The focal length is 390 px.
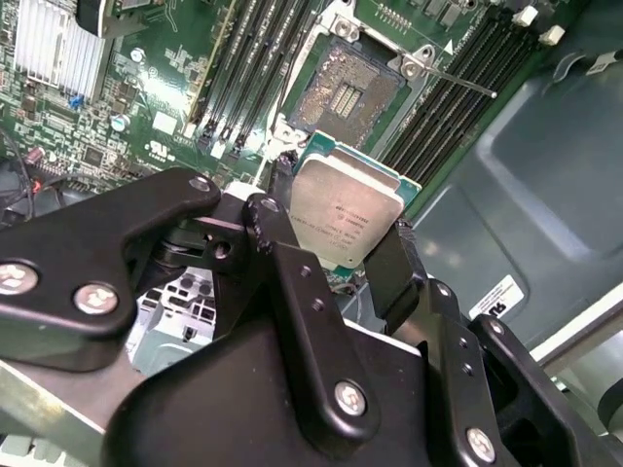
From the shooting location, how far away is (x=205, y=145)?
245 millimetres

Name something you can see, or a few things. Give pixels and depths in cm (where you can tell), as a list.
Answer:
- thin wire lever [458, 82]
- cpu [349, 208]: 14.5 cm

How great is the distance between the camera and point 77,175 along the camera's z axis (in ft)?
0.869

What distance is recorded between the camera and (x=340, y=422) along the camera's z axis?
5.8cm

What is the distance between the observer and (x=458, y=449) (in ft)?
0.214

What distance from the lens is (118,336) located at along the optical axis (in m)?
0.060

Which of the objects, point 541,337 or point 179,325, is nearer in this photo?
point 541,337

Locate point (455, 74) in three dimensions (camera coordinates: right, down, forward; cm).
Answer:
(8.7, -9.5, 23.0)

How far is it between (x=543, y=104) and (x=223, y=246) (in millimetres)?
209

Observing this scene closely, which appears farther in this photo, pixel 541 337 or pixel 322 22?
pixel 322 22

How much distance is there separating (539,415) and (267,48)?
8.44 inches

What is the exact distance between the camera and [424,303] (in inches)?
4.55

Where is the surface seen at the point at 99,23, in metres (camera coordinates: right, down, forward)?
(-0.086, -0.085, 0.156)

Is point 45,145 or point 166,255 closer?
point 166,255

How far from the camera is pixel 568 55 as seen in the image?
21.0 cm

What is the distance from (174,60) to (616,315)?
248 millimetres

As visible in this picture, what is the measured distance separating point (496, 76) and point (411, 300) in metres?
0.178

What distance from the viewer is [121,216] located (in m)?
0.080
